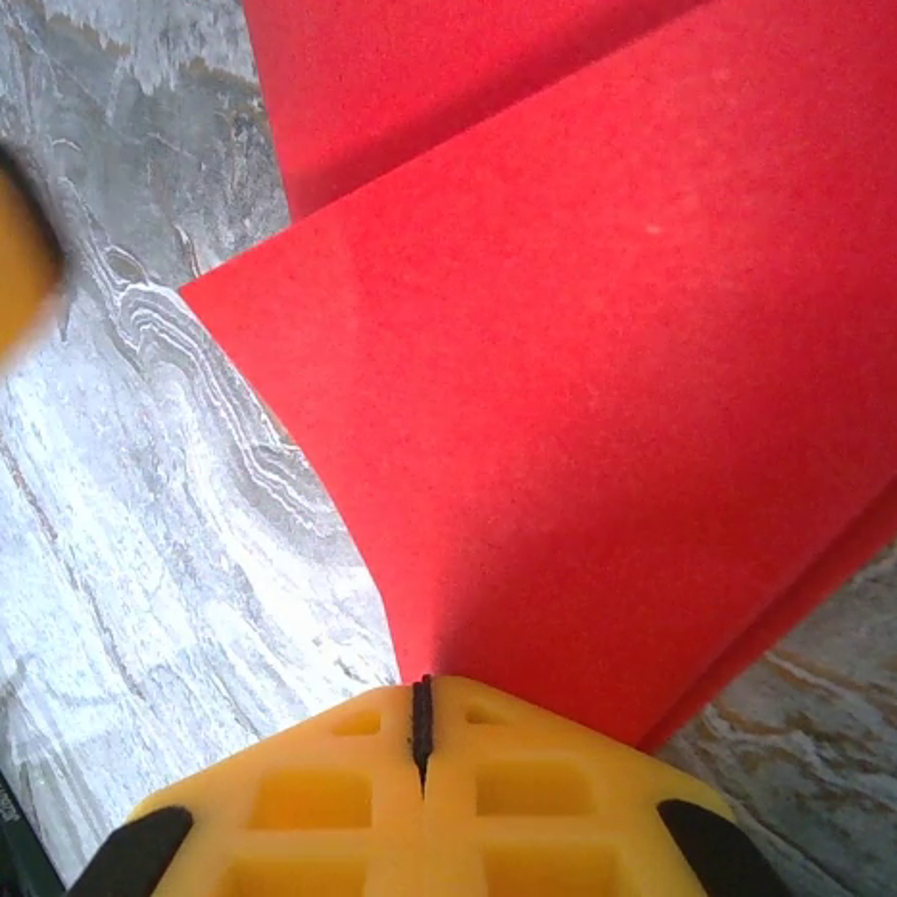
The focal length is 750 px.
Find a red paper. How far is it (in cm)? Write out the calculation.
Position in the image: (617, 369)
Edge pixels: (568, 77), (853, 567)
Size in pixels = √((853 - 568)² + (567 - 77)²) = 567 px
True size ≈ 4.5 cm
Distance = focal length · true size / size in pixels = 750 · 4.5 / 567 = 6.0 cm
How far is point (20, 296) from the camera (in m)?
0.062
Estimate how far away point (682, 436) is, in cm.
6.2
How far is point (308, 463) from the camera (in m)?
0.107
